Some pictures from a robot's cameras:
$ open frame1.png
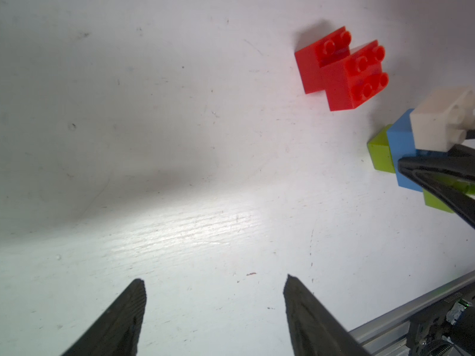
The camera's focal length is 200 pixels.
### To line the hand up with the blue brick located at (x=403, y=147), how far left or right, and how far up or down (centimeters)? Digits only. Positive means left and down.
-15.7, -3.2

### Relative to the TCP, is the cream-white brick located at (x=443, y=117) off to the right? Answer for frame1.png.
yes

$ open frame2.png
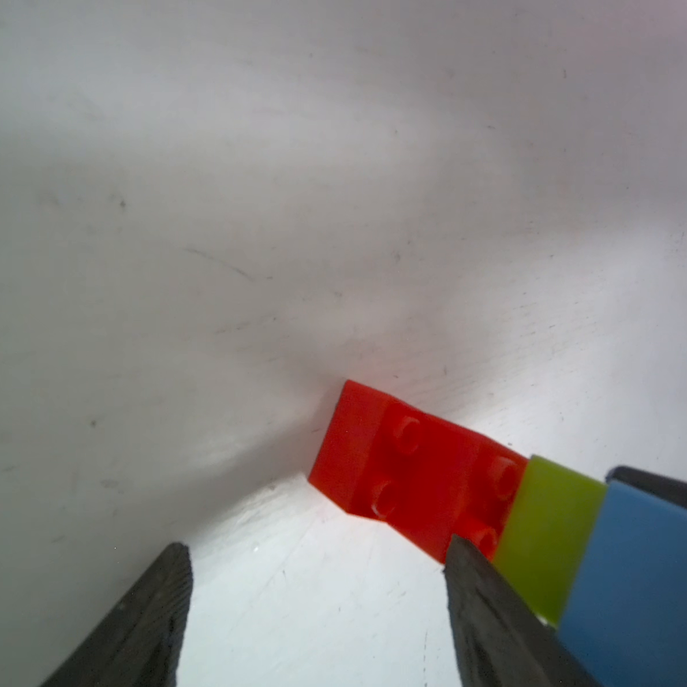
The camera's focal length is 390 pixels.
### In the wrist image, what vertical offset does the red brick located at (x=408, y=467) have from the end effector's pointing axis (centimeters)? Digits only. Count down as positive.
-1.4

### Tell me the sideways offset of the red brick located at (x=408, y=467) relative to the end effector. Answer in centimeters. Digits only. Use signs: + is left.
-2.3

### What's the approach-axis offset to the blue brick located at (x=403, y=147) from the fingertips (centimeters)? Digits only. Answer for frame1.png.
9.7

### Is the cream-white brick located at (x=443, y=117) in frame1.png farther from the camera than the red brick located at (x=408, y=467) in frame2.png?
yes

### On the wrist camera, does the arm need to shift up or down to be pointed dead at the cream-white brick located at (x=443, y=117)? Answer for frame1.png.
up

